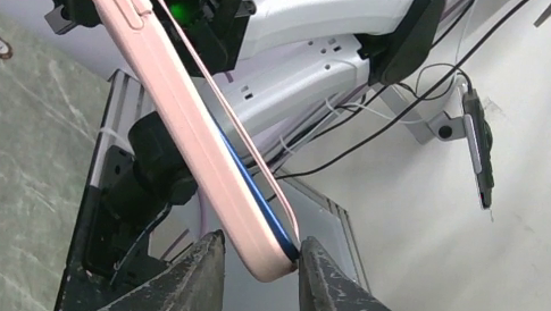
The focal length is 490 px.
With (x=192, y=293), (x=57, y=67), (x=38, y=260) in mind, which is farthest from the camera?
(x=57, y=67)

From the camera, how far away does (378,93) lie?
2.698 ft

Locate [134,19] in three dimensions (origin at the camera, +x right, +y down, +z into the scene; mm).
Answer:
(-35, -34, 125)

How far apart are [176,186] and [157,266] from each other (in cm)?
11.5

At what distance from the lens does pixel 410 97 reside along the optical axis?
33.42 inches

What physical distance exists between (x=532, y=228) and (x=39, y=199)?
146.7cm

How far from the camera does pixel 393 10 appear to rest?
45.5cm

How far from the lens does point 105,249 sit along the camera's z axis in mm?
513

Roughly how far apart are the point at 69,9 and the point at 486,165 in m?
0.581

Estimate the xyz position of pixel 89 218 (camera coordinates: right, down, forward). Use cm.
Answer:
(-20.3, 6.9, 53.3)

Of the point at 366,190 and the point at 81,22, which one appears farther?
the point at 366,190

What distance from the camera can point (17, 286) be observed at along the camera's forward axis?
0.424 meters

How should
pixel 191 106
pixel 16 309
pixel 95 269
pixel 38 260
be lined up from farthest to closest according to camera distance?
pixel 95 269 → pixel 38 260 → pixel 16 309 → pixel 191 106

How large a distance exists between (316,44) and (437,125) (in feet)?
1.388

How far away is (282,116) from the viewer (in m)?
0.521

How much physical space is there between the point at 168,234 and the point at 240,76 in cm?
23.3

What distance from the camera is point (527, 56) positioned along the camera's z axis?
106.0 cm

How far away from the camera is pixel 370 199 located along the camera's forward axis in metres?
1.258

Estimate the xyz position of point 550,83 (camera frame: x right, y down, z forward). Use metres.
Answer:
(0.630, -0.165, 1.121)

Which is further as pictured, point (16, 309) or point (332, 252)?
point (332, 252)

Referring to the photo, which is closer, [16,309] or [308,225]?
[16,309]

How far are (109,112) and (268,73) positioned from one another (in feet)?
0.954

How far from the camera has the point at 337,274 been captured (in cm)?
10.8
